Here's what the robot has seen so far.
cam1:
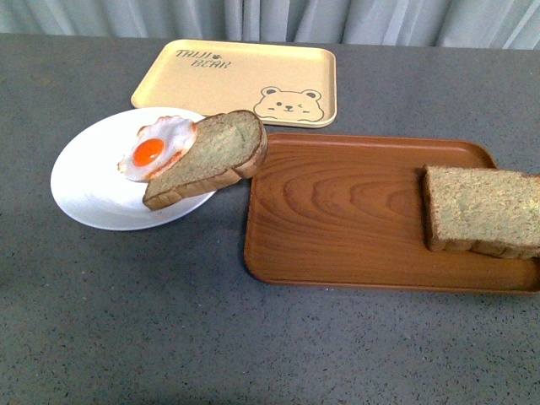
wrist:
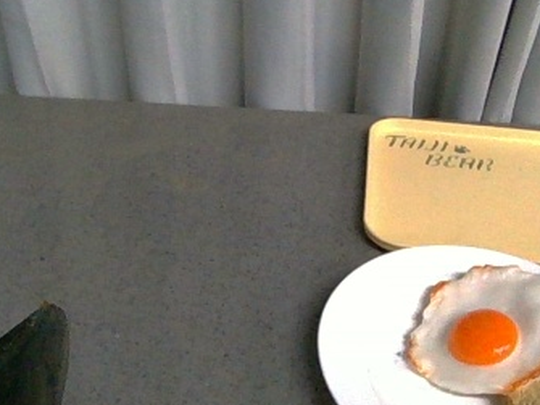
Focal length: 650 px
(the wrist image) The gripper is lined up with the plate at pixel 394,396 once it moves 6.9 centimeters right and 22.6 centimeters down.
